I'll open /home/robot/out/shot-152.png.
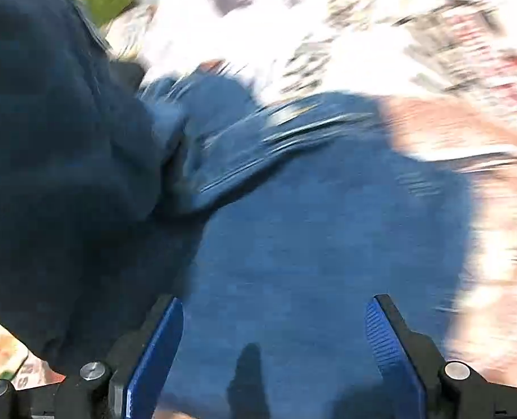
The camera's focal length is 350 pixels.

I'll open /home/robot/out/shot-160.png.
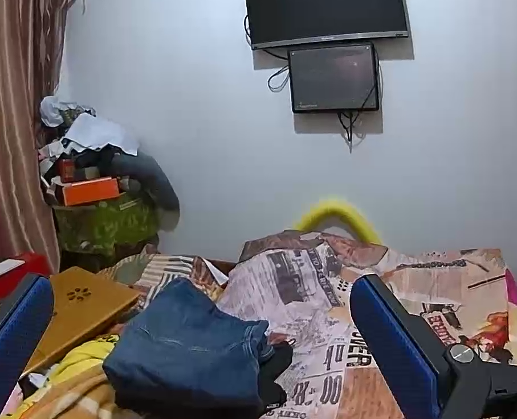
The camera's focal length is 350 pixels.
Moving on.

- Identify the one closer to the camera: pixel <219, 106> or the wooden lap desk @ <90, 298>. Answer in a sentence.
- In this photo, of pixel <219, 106> and the wooden lap desk @ <90, 298>, the one closer to the camera is the wooden lap desk @ <90, 298>.
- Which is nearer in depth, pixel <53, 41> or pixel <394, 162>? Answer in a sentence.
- Checking pixel <53, 41> against pixel <394, 162>, the one with less depth is pixel <394, 162>.
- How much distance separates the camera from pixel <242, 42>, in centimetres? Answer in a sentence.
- The distance from the camera to pixel <242, 42> comes out to 155.5 cm.
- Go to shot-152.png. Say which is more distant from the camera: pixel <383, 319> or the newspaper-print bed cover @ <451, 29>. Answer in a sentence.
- Of pixel <383, 319> and the newspaper-print bed cover @ <451, 29>, the more remote from the camera is the newspaper-print bed cover @ <451, 29>.
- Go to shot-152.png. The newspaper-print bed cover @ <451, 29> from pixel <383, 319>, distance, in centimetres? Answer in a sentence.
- The real-world distance between the newspaper-print bed cover @ <451, 29> and pixel <383, 319> is approximately 45.6 cm.
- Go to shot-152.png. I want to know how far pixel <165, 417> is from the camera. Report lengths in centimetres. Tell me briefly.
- Pixel <165, 417> sits 17.8 cm from the camera.
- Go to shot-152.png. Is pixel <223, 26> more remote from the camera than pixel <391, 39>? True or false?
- True.
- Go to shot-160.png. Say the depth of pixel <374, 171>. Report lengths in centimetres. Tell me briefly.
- Pixel <374, 171> sits 152.9 cm from the camera.
